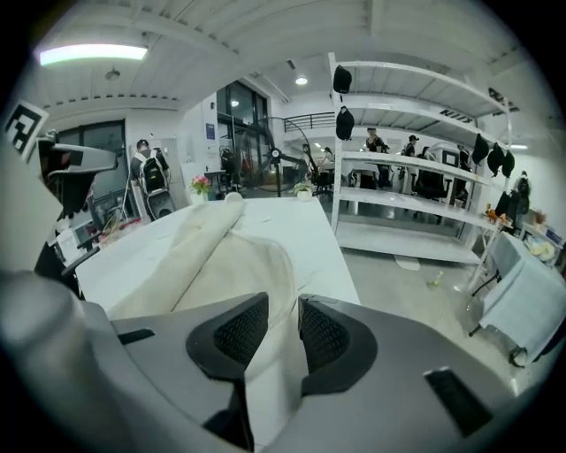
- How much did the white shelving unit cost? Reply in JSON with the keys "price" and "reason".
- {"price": null, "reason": "The photo does not show what the shelving unit cost."}
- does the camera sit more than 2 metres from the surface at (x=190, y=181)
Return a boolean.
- True
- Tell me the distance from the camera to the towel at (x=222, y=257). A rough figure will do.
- 0.2 metres.
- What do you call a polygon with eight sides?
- An octagon
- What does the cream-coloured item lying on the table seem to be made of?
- It seems to be made of soft fabric.
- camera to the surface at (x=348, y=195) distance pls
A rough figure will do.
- 1.1 metres.
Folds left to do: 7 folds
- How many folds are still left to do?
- 7 folds
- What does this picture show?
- A wide-angle view from a gripper shows its two black-padded jaws over a white table with a cream cloth on it, in a large white room with shelves and people in the background.
